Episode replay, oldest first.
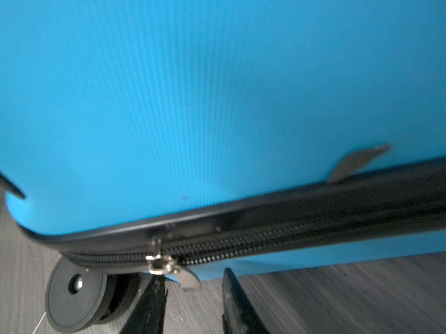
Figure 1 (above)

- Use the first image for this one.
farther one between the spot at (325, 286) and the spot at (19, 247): the spot at (19, 247)
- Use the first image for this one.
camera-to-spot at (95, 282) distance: 132 millimeters
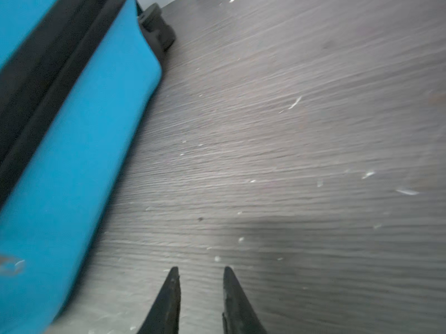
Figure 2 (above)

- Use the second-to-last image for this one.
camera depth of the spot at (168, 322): 147 millimeters
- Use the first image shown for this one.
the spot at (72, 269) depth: 139 millimeters
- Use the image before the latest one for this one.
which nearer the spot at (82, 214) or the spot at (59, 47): the spot at (59, 47)
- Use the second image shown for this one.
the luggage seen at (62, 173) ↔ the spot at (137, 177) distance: 68 millimeters
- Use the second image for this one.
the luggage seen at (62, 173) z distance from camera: 138 millimeters
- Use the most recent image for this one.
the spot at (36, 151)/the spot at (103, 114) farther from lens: the spot at (103, 114)
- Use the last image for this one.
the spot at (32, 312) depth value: 126 millimeters
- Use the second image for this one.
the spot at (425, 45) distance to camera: 144 millimeters
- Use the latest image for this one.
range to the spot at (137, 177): 196 millimeters
